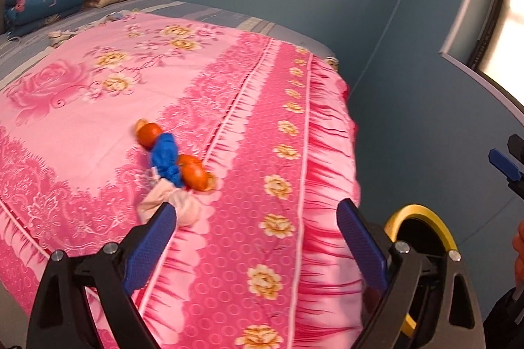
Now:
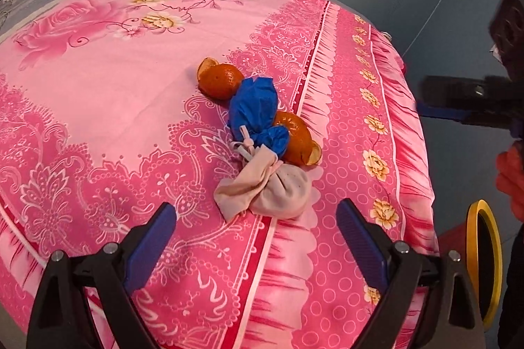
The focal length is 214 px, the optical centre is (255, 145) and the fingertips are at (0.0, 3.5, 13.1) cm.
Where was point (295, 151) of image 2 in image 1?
[193, 181]
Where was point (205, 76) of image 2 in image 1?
[140, 132]
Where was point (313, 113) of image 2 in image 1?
[222, 151]
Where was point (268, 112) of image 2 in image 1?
[171, 156]
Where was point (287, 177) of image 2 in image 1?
[176, 198]
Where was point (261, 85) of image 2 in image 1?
[167, 139]
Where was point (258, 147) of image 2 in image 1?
[162, 180]
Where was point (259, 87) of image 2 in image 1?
[166, 140]
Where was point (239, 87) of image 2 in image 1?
[156, 140]
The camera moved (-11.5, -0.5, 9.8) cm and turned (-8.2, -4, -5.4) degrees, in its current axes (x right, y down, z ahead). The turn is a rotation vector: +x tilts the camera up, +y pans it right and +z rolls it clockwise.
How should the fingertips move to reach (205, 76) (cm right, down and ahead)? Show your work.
In image 1: (140, 132)
Lens distortion: too large to triangulate
Depth by eye ≈ 24.5 cm
Right of the camera ≈ -6.1 cm
Down from the camera ≈ -8.3 cm
Offset = (right, down, depth) - fingertips = (-6.1, -8.3, 24.5) - (0.0, 3.5, 13.1) = (-6.1, -11.8, 11.4) cm
Between the fingers? no
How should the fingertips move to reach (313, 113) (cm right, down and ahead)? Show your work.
In image 1: (222, 151)
Lens distortion: small
With the camera's turn undone = (222, 151) rotated by (8.2, 4, 5.4) degrees = (238, 118)
Disparity in x = 238 - 313 = -75 px
Pixels from centre = 238 - 255 = -17 px
Depth = (focal length × move right - pixels from centre × move ahead) / disparity = (214 × (-11.5) - (-17) × 9.8) / (-75) = (-2461 - (-166.6)) / (-75) = -2294.4 / (-75) = 30.6 cm
Right of the camera = (x - centre x) × depth / focal length = (313 - 255) × 30.6 / 214 = 8.3 cm
Down from the camera = (y - centre y) × depth / focal length = (113 - 145) × 30.6 / 214 = -4.6 cm
Offset = (right, down, depth) - fingertips = (8.3, -4.6, 30.6) - (0.0, 3.5, 13.1) = (8.3, -8.1, 17.5) cm
Between the fingers? no
